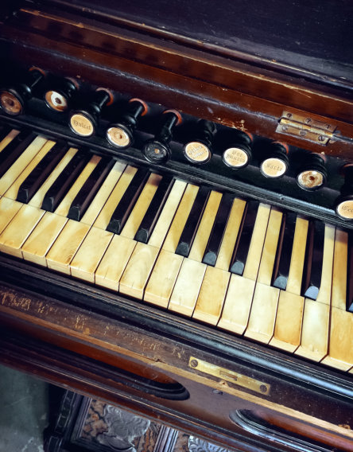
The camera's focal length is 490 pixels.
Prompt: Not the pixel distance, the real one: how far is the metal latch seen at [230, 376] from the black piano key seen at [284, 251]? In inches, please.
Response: 4.8

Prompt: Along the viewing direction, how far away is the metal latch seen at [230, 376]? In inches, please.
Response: 17.0

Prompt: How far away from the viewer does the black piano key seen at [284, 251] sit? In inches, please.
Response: 17.6

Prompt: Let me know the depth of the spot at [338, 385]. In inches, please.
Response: 16.2

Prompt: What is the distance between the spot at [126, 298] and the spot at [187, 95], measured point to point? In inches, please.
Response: 7.2

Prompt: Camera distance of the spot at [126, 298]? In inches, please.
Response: 17.0

